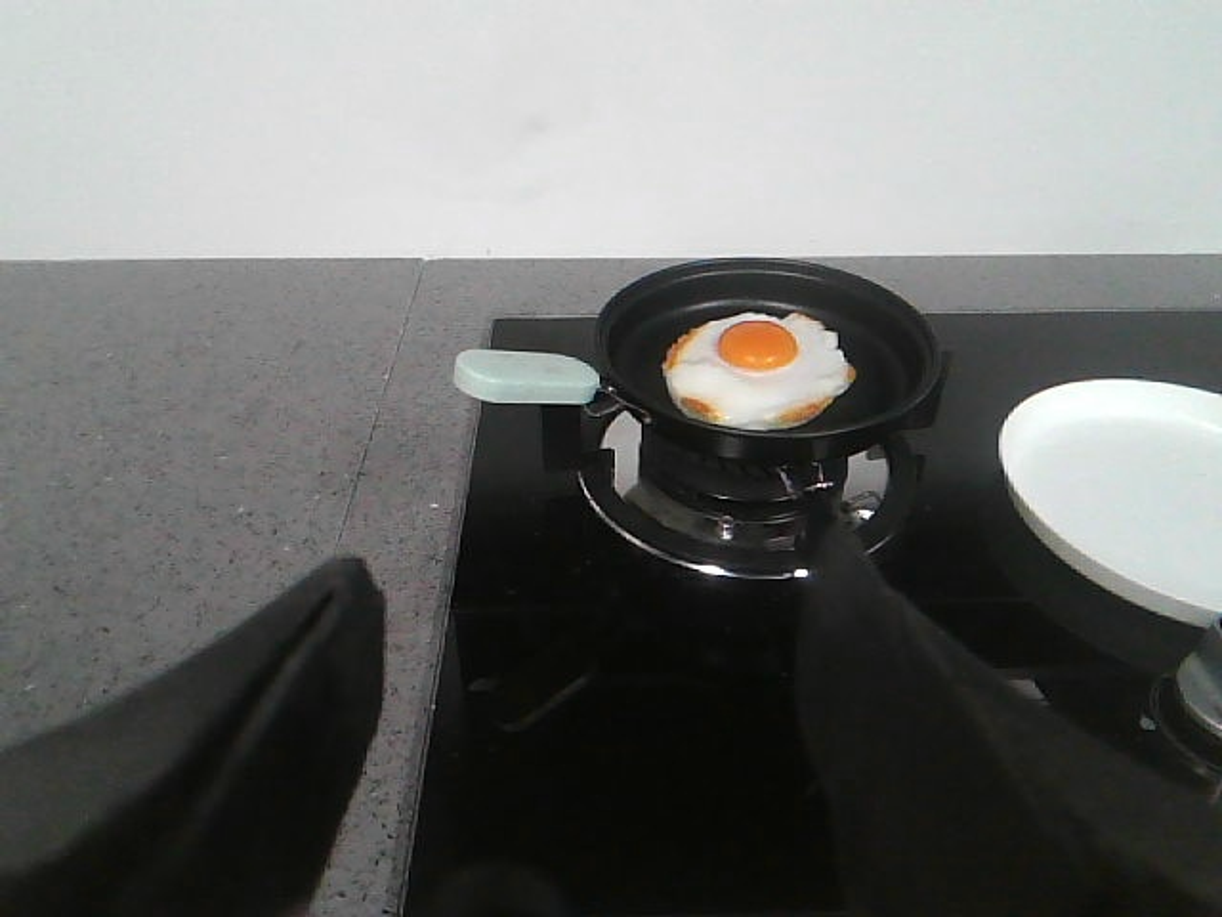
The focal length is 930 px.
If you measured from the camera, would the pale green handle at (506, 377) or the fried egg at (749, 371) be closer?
the pale green handle

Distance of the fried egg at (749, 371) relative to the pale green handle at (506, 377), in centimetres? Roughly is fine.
13 cm

